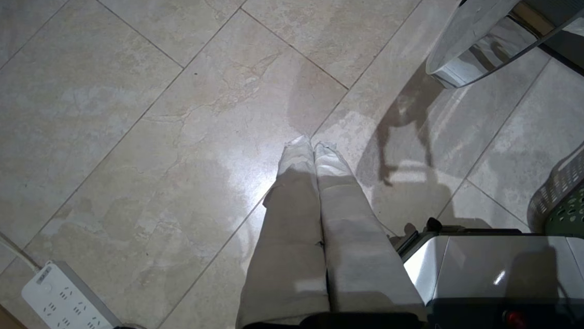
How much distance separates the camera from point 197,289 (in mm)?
745

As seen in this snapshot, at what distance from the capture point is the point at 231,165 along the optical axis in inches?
30.73

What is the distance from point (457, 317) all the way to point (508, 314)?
0.074m

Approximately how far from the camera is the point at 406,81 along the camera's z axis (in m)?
0.811

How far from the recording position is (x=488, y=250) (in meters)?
0.511

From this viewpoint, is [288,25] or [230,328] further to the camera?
[288,25]

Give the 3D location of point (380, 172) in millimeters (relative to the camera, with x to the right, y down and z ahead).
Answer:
(203, 17, 782)

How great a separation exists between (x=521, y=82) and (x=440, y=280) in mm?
579

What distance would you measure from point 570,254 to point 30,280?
3.405 feet

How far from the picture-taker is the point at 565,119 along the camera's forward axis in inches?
30.82

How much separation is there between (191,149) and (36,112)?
15.63 inches

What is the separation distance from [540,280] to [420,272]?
18.1cm

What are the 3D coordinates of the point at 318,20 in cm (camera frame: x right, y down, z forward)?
(6.6, -35.5, 83.0)

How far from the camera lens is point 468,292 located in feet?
1.643

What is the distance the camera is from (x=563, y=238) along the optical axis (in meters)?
0.517

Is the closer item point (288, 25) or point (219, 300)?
point (219, 300)

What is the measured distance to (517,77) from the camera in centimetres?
81.1

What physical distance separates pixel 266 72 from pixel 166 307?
0.590 meters

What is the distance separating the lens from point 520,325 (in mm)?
490

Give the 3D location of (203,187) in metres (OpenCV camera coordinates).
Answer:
(-0.206, 0.052, 0.774)
